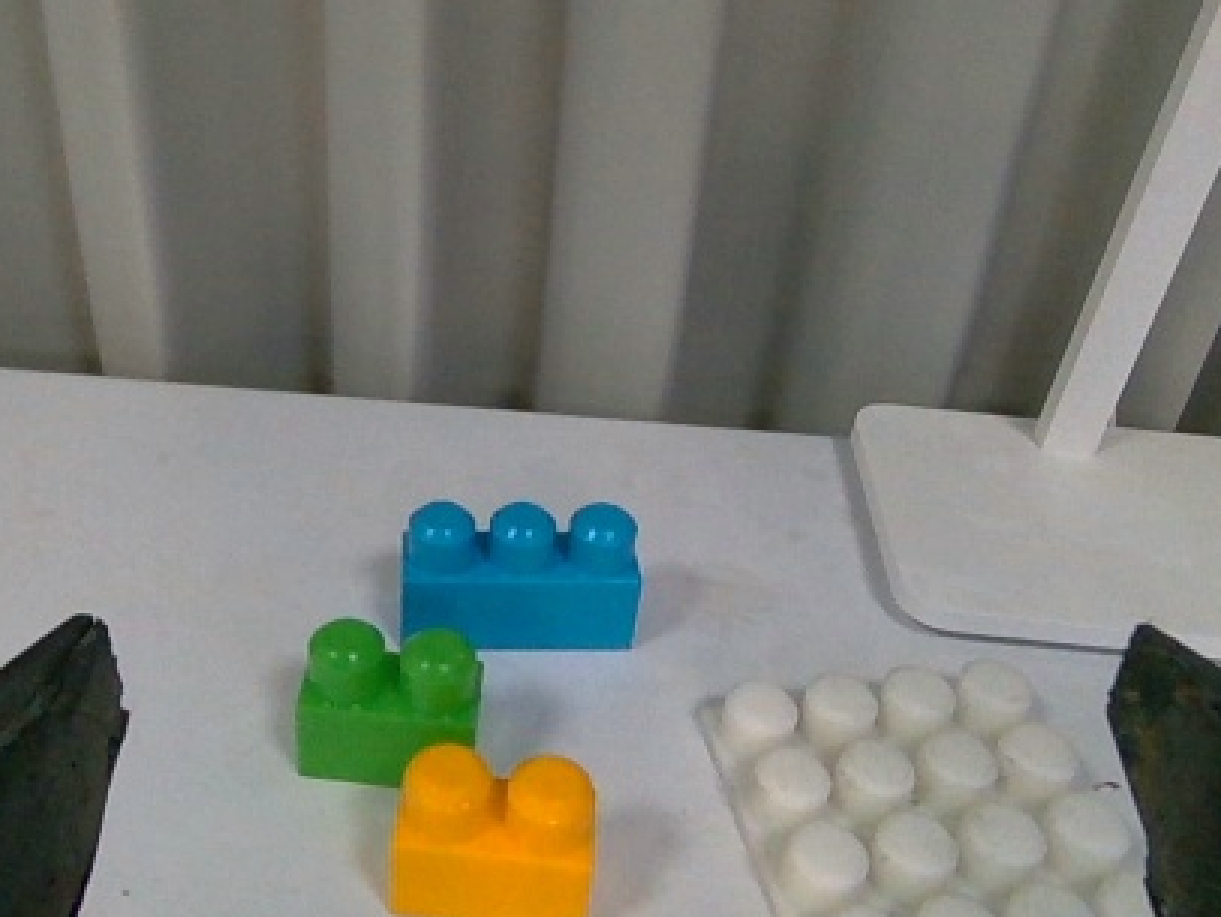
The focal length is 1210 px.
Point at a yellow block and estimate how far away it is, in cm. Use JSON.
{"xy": [488, 855], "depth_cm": 37.1}
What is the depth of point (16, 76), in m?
0.648
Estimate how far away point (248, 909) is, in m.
0.391
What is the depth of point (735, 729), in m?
0.446
